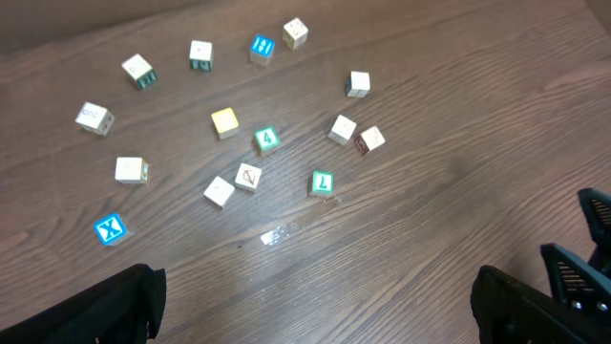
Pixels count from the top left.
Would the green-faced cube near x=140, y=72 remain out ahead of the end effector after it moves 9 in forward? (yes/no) Yes
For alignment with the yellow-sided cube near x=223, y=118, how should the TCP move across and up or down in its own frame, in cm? left: 11.8, down: 5.3
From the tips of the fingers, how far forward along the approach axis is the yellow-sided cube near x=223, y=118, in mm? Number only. 360
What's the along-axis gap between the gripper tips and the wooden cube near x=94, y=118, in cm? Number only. 32.6
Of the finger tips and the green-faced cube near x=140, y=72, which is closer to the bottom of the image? The finger tips
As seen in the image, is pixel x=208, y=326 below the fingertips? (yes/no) Yes
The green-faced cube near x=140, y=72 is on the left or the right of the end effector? left
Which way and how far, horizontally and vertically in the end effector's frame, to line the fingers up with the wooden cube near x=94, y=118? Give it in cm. left: 28.2, down: 4.4
